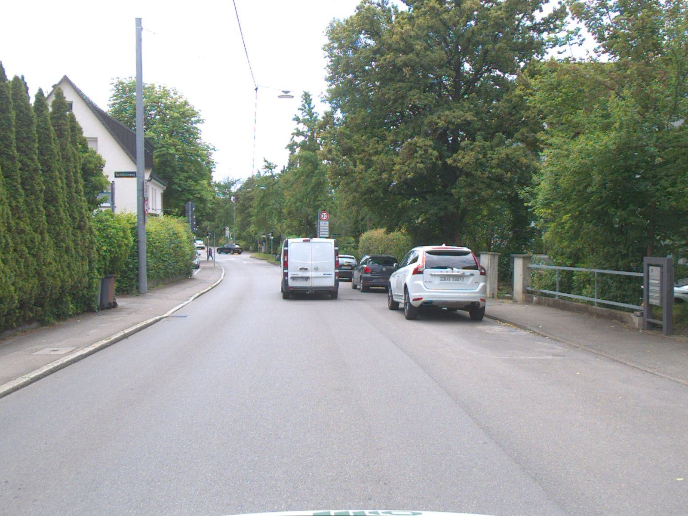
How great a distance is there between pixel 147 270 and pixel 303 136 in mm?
28521

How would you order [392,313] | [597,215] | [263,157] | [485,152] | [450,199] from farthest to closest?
[263,157]
[450,199]
[485,152]
[392,313]
[597,215]

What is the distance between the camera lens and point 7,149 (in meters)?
12.6

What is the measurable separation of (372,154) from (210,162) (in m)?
36.3

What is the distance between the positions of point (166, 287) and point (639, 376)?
22245 millimetres

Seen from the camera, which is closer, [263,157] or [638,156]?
[638,156]

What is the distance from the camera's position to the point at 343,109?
32.6 meters

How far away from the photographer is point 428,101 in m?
26.3

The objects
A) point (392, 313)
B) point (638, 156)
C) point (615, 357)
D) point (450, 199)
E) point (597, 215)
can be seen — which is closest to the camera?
point (615, 357)

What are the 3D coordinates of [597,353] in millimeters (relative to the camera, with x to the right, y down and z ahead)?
(3907, 1403, 10794)

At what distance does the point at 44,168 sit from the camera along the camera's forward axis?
47.3 ft

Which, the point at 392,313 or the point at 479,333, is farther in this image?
the point at 392,313

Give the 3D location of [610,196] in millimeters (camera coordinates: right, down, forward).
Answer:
(5420, -1188, 14199)

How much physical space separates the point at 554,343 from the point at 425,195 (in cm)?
1924

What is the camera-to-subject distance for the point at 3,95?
1249 cm

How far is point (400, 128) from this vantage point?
1086 inches

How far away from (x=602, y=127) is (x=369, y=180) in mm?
14832

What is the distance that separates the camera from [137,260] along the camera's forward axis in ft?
78.5

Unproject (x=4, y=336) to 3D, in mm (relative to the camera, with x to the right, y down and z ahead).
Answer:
(-6136, 1351, 12446)

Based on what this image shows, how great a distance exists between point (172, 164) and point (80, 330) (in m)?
45.2

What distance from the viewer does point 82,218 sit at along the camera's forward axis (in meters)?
16.2

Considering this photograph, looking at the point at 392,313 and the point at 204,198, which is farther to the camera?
the point at 204,198

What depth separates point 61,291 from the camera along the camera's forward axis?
14.7 metres
